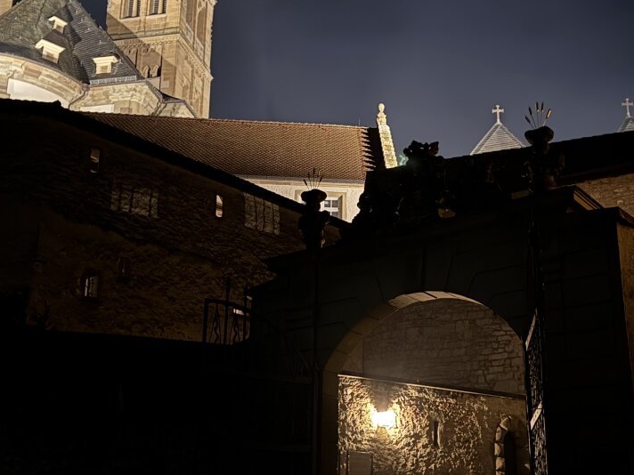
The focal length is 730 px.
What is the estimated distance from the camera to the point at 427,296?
11885 mm

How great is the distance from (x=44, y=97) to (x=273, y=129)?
73.4 ft

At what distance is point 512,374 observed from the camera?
23006 mm

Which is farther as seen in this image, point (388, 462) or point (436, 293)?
point (388, 462)

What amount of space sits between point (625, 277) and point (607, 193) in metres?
18.0

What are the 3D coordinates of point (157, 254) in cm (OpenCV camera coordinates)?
(-487, 56, 2325)

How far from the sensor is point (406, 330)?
25769mm

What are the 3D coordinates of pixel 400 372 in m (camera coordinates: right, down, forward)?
(2.91, 4.71, 25.31)

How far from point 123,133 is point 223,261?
501 cm

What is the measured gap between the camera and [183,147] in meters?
33.5

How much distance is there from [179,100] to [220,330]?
148ft

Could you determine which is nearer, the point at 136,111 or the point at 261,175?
the point at 261,175

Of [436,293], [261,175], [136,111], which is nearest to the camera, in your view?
[436,293]

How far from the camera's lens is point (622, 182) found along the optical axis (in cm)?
2617

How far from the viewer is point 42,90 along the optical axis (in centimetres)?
5128

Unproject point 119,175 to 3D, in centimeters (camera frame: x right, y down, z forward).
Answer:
(-589, -183, 2307)

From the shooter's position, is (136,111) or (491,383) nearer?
(491,383)

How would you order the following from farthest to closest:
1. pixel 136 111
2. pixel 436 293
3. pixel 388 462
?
pixel 136 111 > pixel 388 462 > pixel 436 293

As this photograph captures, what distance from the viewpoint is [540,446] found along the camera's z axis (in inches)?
364

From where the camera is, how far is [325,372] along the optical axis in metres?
12.1

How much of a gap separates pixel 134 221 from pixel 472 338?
37.5ft

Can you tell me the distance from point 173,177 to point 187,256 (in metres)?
2.61

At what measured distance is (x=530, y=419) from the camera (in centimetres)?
1011
